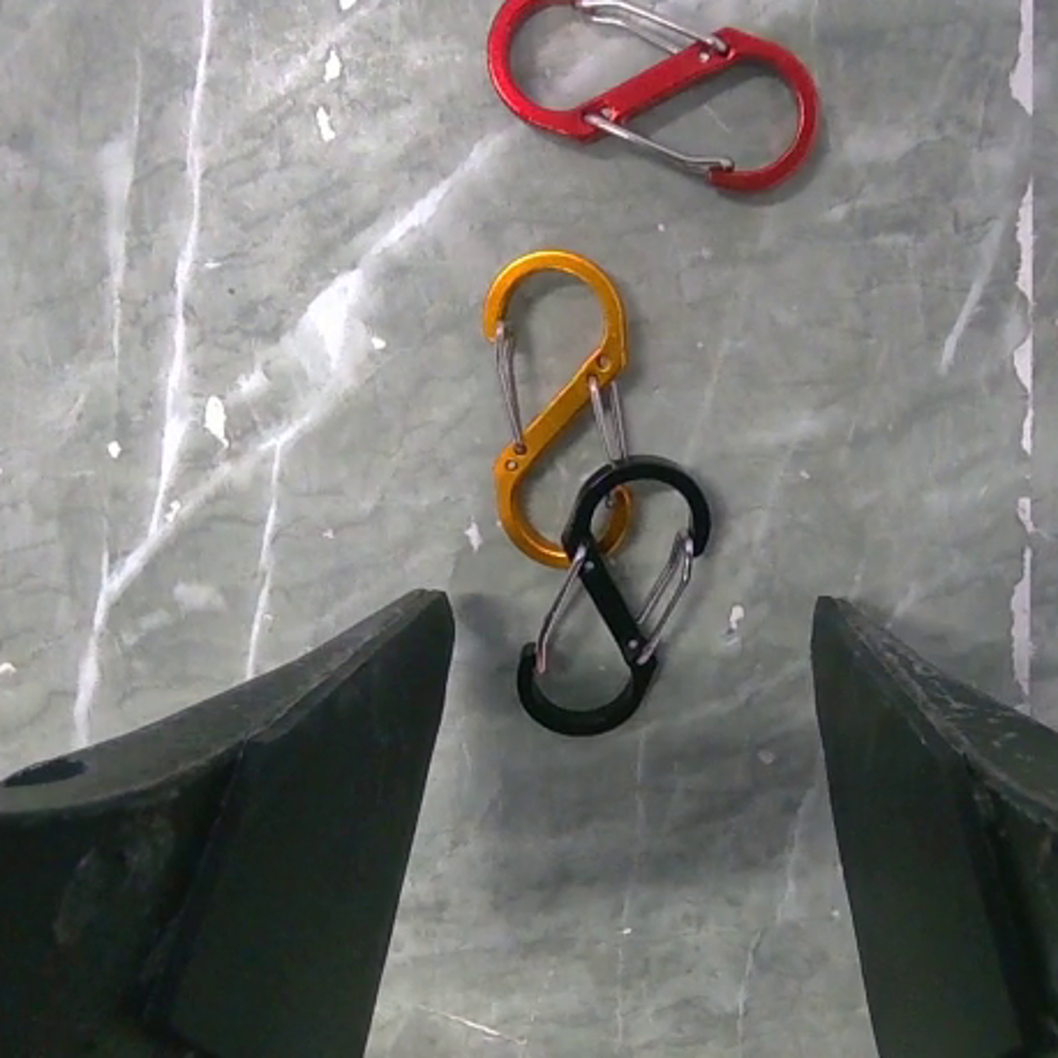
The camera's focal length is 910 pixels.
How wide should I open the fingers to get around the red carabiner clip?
0.8 inches

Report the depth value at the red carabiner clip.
5.3 inches

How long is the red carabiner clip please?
2.0 inches

